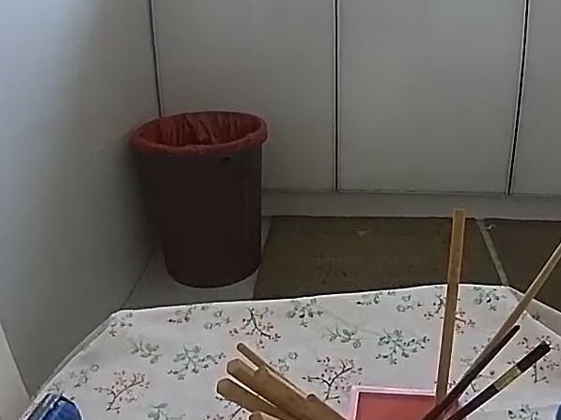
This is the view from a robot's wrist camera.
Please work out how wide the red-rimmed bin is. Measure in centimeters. Approximately 22.5 cm.
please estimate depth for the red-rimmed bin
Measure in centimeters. Approximately 100.3 cm.
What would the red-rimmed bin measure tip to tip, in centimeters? Approximately 36.8 cm.
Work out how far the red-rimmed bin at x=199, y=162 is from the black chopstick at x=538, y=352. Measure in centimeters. Approximately 80.1 cm.
